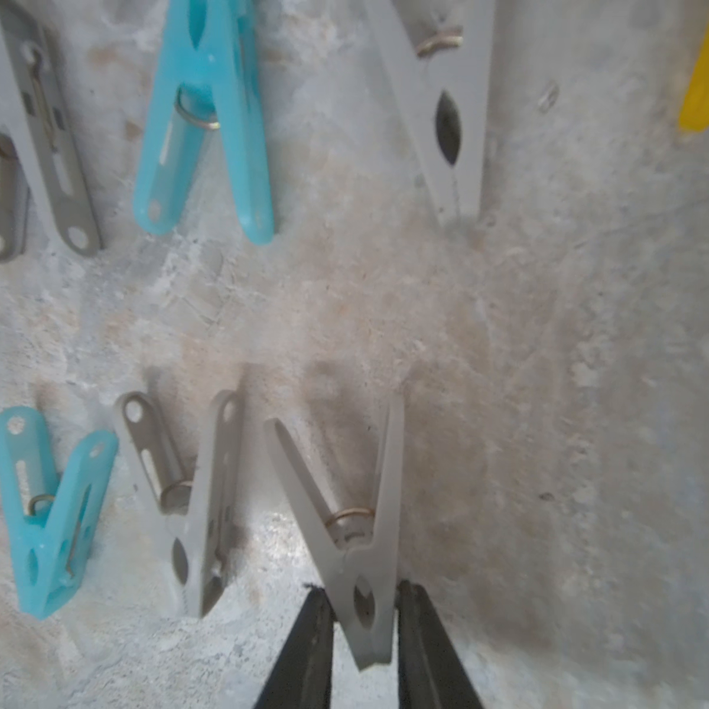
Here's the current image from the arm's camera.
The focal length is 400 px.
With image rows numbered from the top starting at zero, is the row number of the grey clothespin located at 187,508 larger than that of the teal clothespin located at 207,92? Yes.
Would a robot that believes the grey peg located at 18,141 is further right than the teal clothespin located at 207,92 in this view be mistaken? Yes.
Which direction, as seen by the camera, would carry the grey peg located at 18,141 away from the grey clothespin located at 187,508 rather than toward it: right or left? Left.
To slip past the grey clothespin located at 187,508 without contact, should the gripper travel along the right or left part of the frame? Right.
